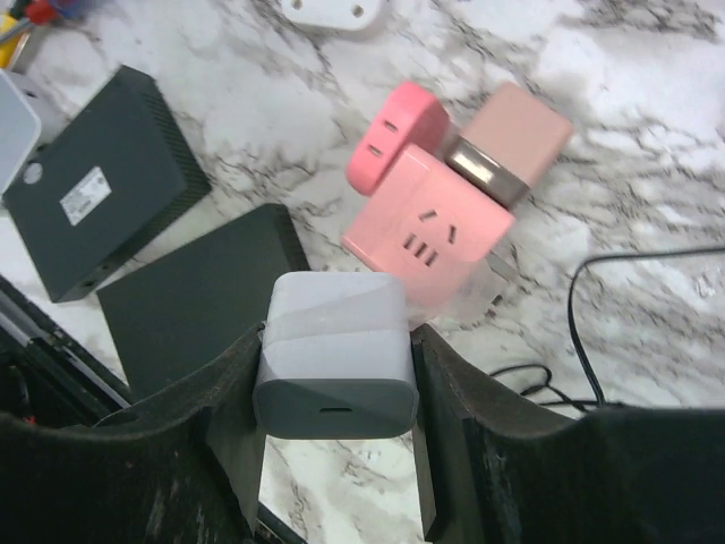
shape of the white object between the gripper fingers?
boxy, with rounded corners
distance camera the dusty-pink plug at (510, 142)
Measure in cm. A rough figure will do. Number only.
20
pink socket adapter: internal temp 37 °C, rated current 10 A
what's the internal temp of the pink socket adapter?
37 °C
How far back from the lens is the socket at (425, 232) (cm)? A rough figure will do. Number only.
20
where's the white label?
It's on one of the dark boxes on the left.
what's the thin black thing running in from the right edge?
a cable
